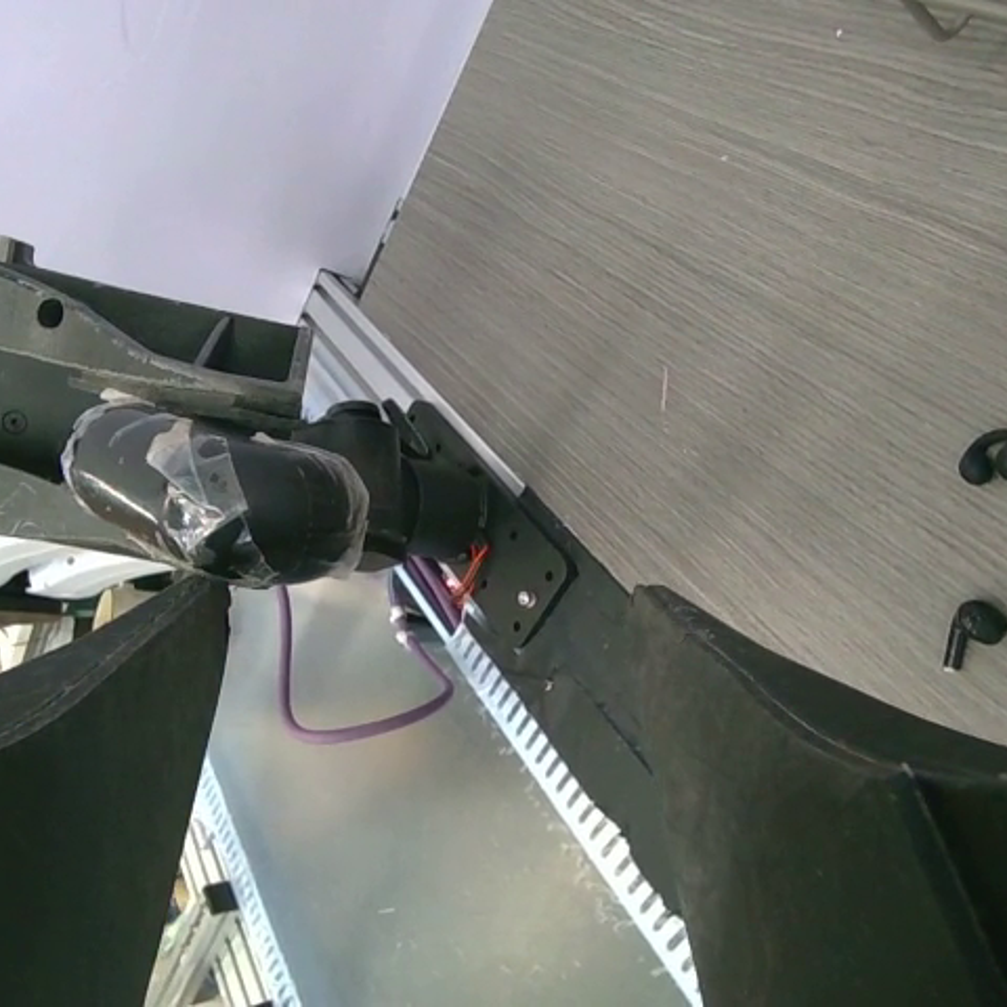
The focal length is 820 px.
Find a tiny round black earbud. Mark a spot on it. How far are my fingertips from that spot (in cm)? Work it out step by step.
Where the fingertips would meet: at (424, 602), depth ~ 14.9 cm
Tiny round black earbud: at (978, 624), depth ~ 31.3 cm
Forward = object depth - fingertip depth = 31.3 - 14.9 = 16.4 cm
Right of the fingertips ~ 21.0 cm
Down from the fingertips ~ 2.9 cm
Straight-line distance = sqrt(forward**2 + right**2 + down**2) = sqrt(16.4**2 + 21.0**2 + 2.9**2) = 26.8 cm
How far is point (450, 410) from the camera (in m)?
0.58
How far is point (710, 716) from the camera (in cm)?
10.2
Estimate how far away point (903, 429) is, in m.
0.35
